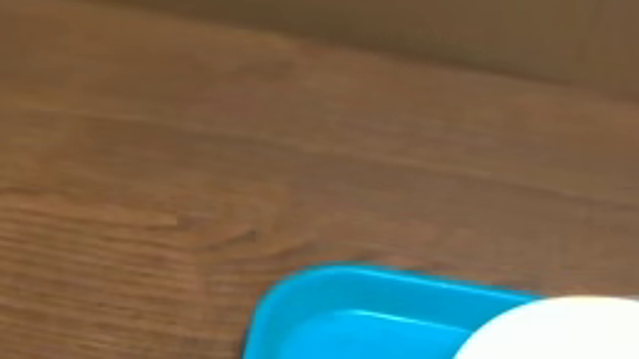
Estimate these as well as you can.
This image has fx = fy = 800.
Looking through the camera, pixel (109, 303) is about 0.345 m away.
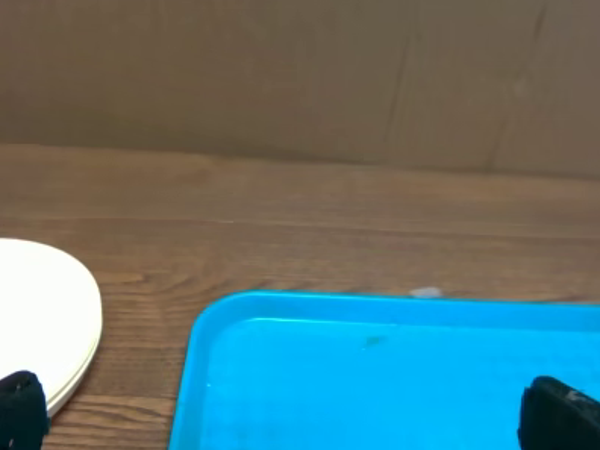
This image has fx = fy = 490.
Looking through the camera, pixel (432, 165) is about 0.639 m away.
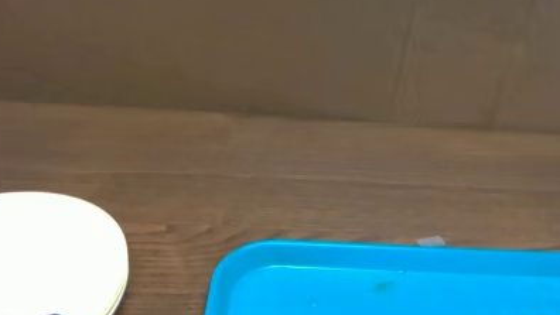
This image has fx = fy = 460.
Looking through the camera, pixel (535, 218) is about 0.435 m away.
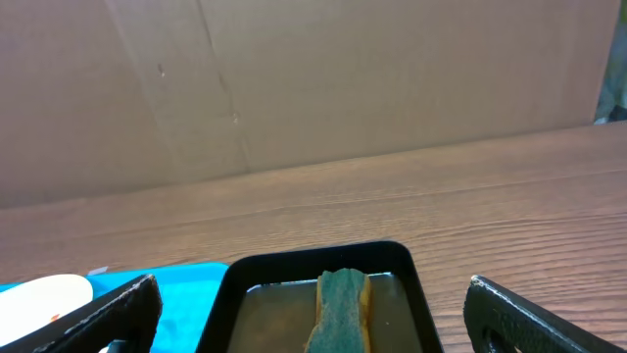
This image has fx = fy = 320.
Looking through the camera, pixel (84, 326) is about 0.065 m away.
